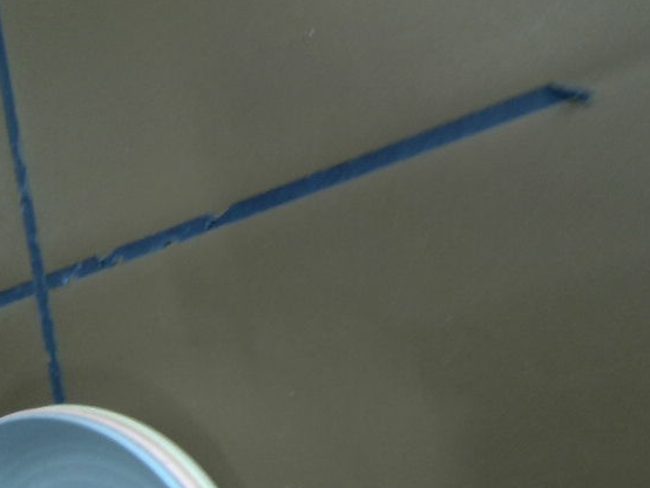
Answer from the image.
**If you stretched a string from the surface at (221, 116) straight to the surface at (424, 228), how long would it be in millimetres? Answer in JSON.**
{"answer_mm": 129}

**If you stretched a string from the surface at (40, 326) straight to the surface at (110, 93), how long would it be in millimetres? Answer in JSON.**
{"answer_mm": 149}

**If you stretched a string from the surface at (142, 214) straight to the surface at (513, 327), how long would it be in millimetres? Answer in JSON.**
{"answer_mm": 210}

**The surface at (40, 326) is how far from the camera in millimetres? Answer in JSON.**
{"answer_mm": 332}

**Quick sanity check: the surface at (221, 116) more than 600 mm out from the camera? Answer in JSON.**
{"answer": false}

